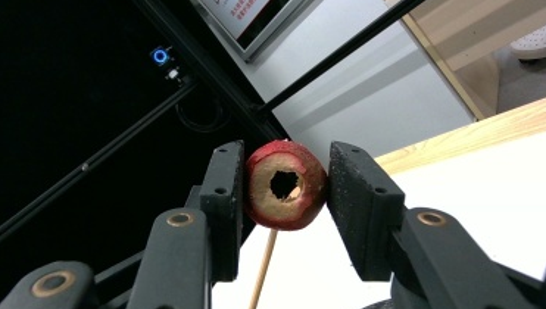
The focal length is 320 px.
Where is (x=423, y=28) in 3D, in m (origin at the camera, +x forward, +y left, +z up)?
(1.333, -0.619, 0.520)

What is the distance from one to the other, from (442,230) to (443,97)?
1553 millimetres

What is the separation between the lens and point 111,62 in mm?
1374

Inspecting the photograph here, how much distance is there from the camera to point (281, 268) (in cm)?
44.7

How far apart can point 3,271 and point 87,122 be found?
583mm

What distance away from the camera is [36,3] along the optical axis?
1237mm

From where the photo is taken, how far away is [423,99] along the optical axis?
146.9 cm

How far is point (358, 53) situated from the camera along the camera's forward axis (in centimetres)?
149.9

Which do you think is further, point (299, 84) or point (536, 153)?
point (299, 84)

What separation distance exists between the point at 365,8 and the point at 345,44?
31.6cm

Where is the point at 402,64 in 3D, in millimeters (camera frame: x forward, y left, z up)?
(1426, -571, 400)

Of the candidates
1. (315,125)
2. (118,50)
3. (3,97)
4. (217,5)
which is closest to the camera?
(3,97)

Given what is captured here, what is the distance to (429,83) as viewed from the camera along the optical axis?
1418mm

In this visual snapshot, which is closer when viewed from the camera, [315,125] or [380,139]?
[380,139]

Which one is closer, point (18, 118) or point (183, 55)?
point (18, 118)

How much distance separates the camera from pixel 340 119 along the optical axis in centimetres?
174.2

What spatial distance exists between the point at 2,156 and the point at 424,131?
1739 mm

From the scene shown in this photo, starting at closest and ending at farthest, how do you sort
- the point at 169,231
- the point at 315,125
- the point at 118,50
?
1. the point at 169,231
2. the point at 118,50
3. the point at 315,125

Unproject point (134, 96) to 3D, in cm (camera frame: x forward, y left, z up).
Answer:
(140.4, 62.0, 26.0)

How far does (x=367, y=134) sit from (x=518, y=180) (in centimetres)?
146.9

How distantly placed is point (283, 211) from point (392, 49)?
1.489 metres

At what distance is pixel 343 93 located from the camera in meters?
1.653

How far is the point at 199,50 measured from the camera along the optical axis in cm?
150.1
